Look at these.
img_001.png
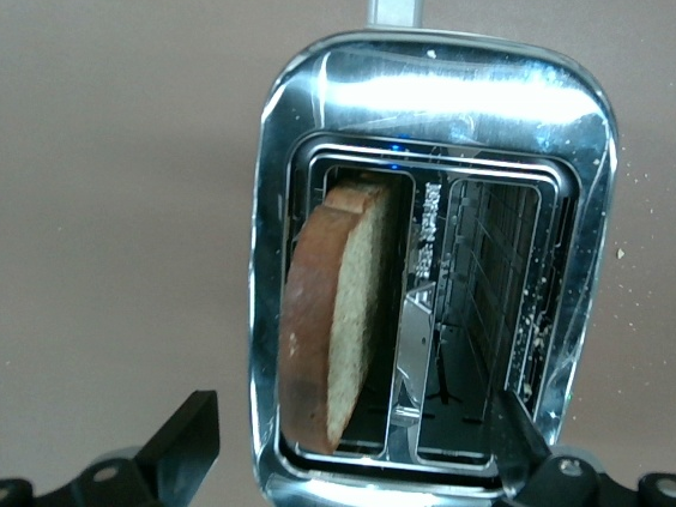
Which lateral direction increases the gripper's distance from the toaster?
Left
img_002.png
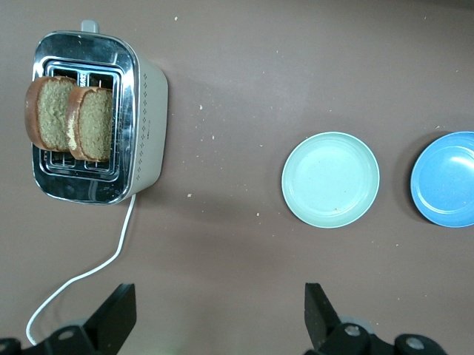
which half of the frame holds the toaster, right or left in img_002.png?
Left
